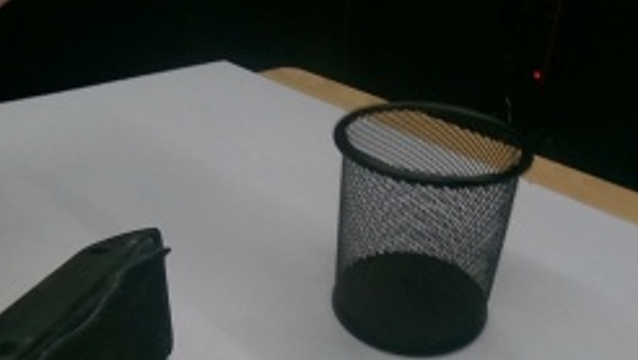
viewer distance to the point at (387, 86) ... 1.71 meters.
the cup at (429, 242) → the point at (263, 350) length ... 0.10 meters.
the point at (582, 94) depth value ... 1.82 meters.
